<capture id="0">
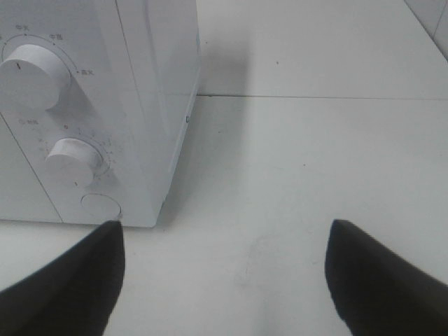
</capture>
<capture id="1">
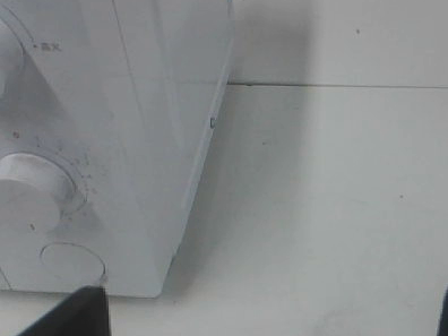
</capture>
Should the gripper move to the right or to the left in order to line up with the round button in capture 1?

left

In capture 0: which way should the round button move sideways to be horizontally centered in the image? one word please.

right

